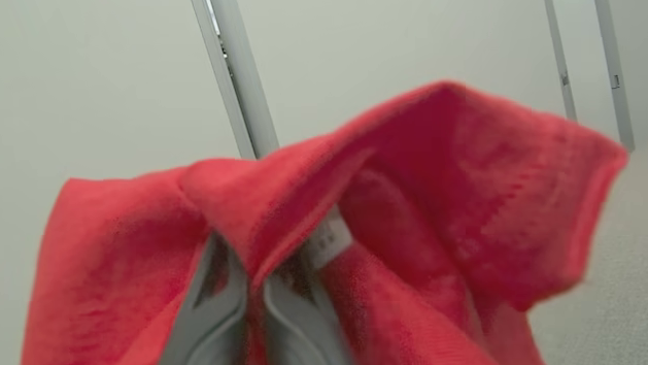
* **real distance the point at (132, 80) to the point at (155, 92):** 33 mm
* **shallower of the point at (303, 4) and the point at (155, 92):** The point at (155, 92)
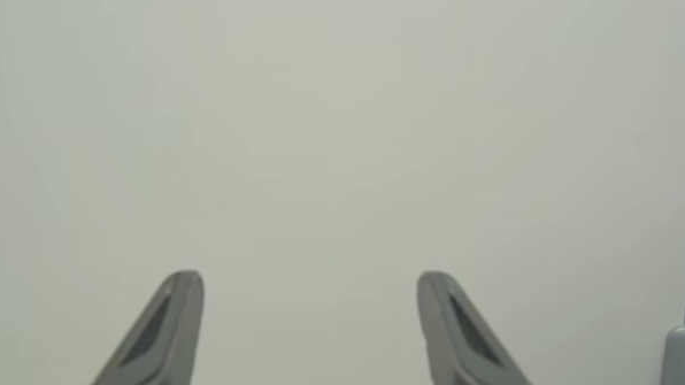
* **real distance the point at (587, 328) to the point at (415, 230):** 298 mm
* **shallower of the point at (90, 24) and the point at (469, 245):** The point at (90, 24)
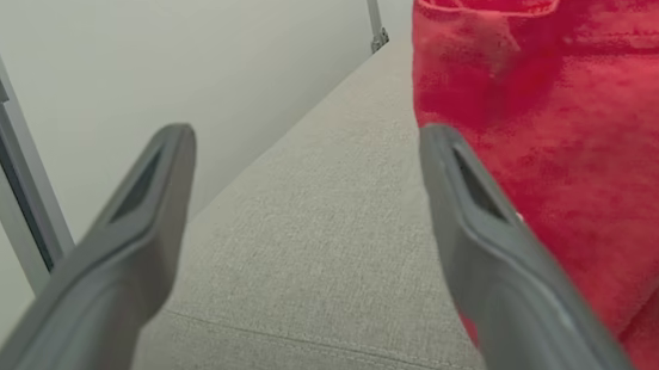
* **real distance the point at (53, 203) to the point at (226, 261):** 344 mm
* **shallower of the point at (53, 203) and the point at (627, 289):** The point at (627, 289)
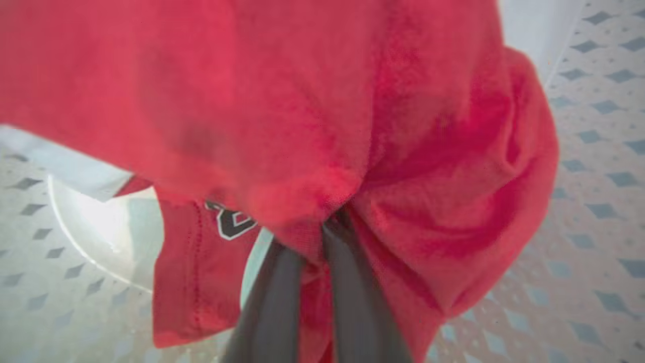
* **real distance the point at (122, 283) to the point at (149, 260):** 15 mm
* **shallower of the point at (149, 260) and the point at (98, 324):** The point at (98, 324)
